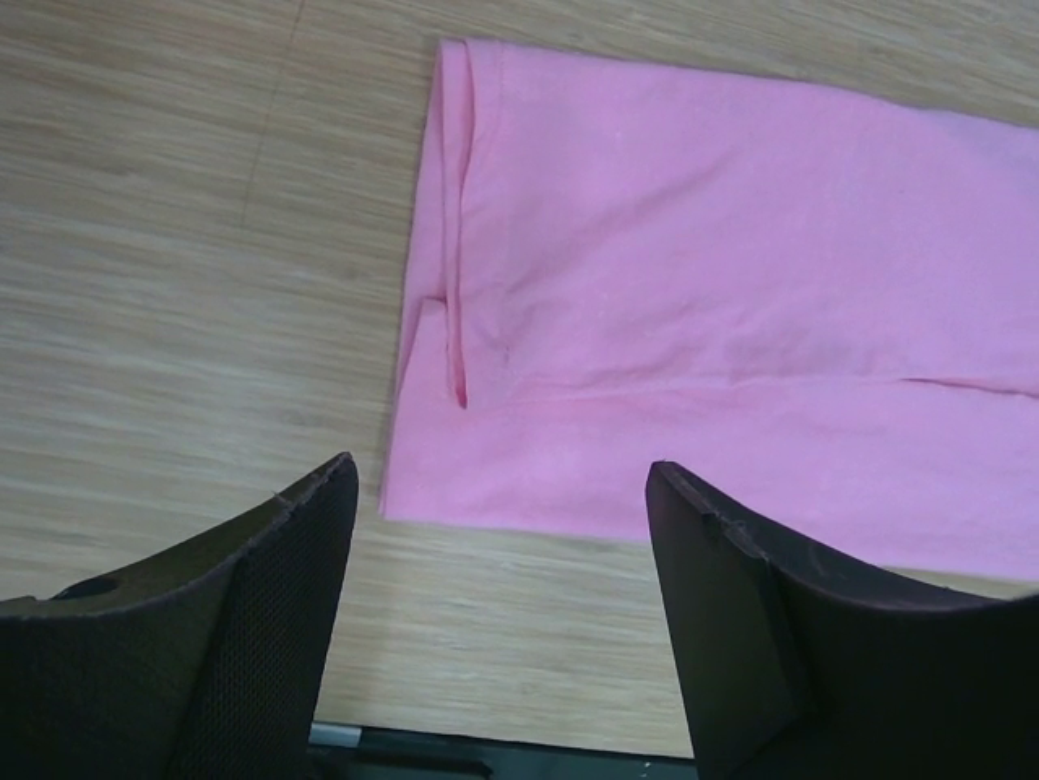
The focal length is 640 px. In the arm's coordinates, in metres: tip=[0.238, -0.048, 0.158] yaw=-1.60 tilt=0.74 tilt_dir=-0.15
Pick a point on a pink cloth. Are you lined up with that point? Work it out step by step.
Pink cloth: at (758, 283)
Going straight down, the gripper lands at: (475, 392)
Error right in the image: about 0.135 m
Error up in the image: about 0.047 m
Image right, in the arm's axes = (cos(yaw), sin(yaw)) = (cos(-1.60), sin(-1.60)) = (-0.029, -1.000)
Image up, in the arm's axes = (-sin(yaw), cos(yaw)) = (1.000, -0.029)
Move = error right * image right + error up * image up = 0.135 * (-0.029, -1.000) + 0.047 * (1.000, -0.029) = (0.043, -0.136) m
Goal = tip + move = (0.238, -0.048) + (0.043, -0.136) = (0.281, -0.184) m
Length of the move = sqrt(0.043^2 + (-0.136)^2) = 0.143 m
Lined up (within 0.02 m)? 0.143 >= 0.02, so no
